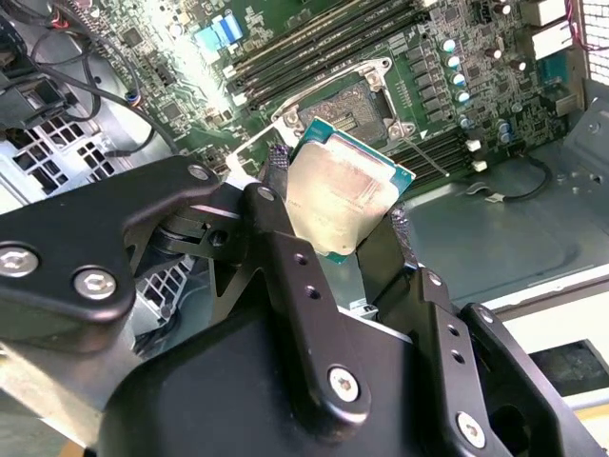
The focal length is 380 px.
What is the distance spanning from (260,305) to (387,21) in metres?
0.256

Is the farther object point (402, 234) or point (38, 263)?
point (402, 234)

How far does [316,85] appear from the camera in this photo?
0.292 m

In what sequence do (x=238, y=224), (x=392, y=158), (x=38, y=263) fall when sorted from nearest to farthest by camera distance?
(x=38, y=263)
(x=238, y=224)
(x=392, y=158)

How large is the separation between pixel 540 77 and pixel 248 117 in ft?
0.744

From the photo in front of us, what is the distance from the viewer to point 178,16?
0.884 ft

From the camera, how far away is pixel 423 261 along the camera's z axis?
277 millimetres

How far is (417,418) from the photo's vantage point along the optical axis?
0.072 m

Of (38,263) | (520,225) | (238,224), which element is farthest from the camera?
(520,225)

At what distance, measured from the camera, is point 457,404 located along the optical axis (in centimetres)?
7.1

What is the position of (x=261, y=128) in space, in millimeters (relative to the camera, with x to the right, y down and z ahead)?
(-35, -82, 314)

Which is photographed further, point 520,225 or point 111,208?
point 520,225

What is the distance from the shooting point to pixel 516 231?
0.845 feet

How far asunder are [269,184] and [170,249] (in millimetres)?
38

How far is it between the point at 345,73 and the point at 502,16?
0.115 metres

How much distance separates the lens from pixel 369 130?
1.014ft

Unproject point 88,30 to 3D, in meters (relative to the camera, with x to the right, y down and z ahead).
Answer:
(-0.157, -0.144, 0.274)

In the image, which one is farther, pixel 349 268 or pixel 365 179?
pixel 349 268

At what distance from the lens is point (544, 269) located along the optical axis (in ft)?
0.708

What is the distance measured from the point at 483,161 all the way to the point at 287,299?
0.935ft

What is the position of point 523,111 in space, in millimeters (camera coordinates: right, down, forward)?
(176, -92, 299)

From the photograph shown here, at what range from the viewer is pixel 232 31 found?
27.1cm

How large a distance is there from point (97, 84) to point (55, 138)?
56 mm
